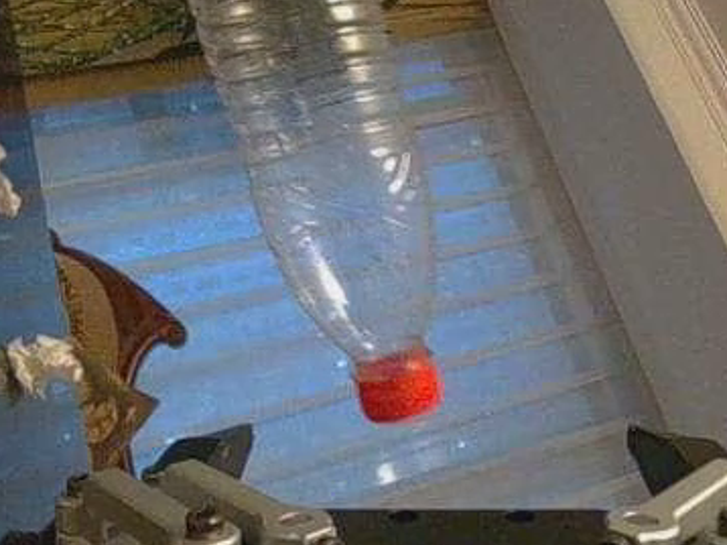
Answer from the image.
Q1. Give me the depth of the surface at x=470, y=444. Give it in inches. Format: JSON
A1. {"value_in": 104.4}

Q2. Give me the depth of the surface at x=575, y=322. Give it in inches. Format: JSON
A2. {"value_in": 112.4}

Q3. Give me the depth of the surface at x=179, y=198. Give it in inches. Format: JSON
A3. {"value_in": 112.9}

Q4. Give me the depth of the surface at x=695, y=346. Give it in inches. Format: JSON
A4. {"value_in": 89.4}

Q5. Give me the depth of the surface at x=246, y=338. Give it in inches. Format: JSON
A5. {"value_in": 106.7}

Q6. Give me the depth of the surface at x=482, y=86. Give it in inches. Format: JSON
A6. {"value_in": 125.5}

